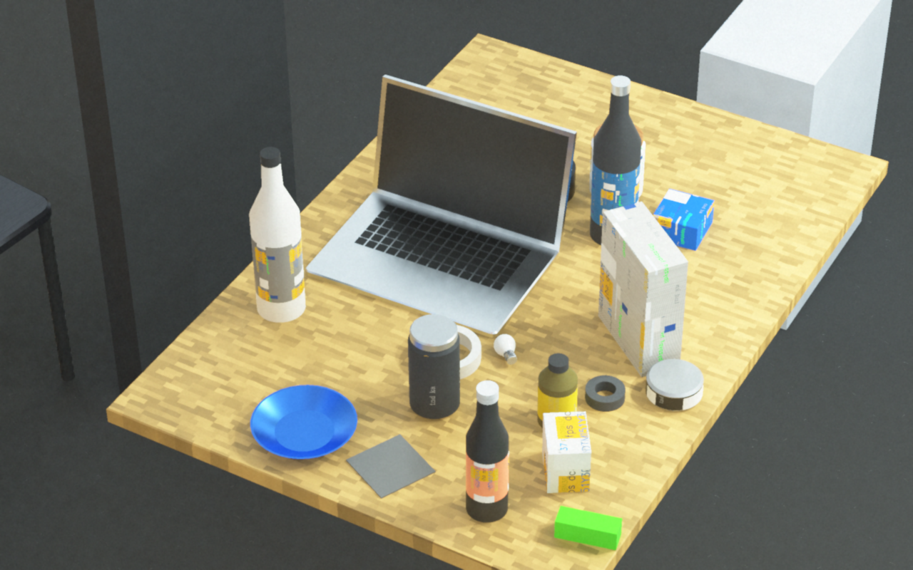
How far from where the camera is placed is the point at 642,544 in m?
4.44

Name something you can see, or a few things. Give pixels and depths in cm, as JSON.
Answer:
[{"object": "bottle", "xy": [277, 245], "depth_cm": 344.2}, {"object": "jar", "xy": [434, 366], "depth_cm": 329.7}]

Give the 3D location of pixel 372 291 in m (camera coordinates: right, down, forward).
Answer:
(-0.132, 0.010, 3.579)

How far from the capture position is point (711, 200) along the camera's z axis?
3693 millimetres

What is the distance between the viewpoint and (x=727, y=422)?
4.70m

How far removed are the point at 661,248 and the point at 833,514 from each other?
4.370 ft

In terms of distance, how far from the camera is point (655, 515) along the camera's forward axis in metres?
4.50

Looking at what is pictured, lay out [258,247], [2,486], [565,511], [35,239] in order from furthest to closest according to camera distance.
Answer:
[35,239], [2,486], [258,247], [565,511]

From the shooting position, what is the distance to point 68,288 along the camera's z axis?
503.4cm

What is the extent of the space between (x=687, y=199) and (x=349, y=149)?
1.84m

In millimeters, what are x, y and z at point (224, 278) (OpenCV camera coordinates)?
(-495, -14, 4864)

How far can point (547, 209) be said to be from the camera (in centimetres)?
363.0

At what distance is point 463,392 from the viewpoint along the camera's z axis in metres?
3.42

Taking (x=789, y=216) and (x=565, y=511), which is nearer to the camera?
(x=565, y=511)

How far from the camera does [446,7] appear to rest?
5.88 meters

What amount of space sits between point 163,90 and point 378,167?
0.81m

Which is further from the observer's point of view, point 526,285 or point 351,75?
point 351,75

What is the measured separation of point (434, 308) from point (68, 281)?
171.9 centimetres
